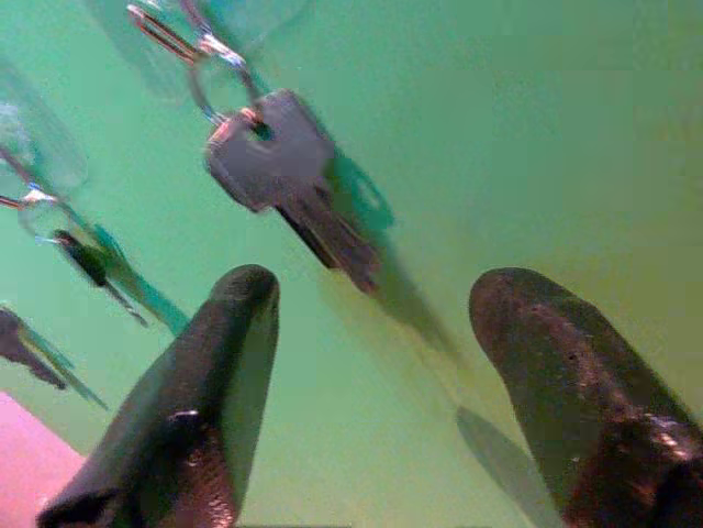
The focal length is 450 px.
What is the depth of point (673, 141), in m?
0.080
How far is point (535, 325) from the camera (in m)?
0.078
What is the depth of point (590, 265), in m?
0.097
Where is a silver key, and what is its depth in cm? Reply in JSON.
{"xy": [277, 171], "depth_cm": 10.0}
